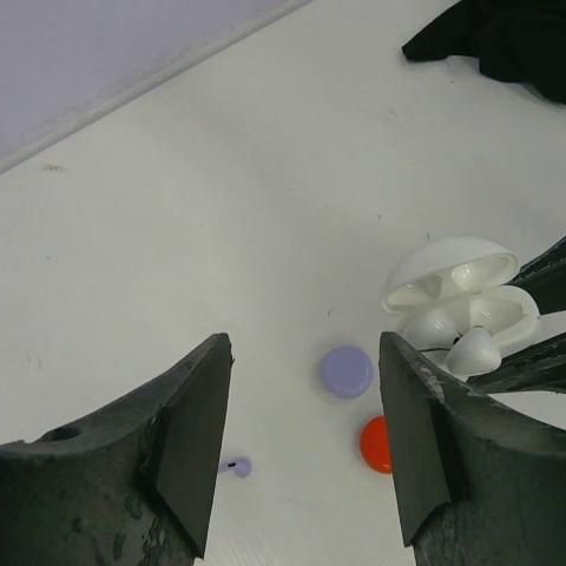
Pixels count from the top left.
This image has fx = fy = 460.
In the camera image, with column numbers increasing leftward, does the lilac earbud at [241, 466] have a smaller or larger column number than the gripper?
Larger
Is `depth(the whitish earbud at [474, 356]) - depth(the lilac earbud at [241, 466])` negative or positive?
Negative
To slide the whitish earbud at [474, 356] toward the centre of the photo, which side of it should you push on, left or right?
Right
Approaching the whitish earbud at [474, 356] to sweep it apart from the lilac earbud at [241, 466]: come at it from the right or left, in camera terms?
Left
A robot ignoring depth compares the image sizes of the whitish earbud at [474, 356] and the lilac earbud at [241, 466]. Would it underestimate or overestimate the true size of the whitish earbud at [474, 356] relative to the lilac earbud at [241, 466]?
Overestimate
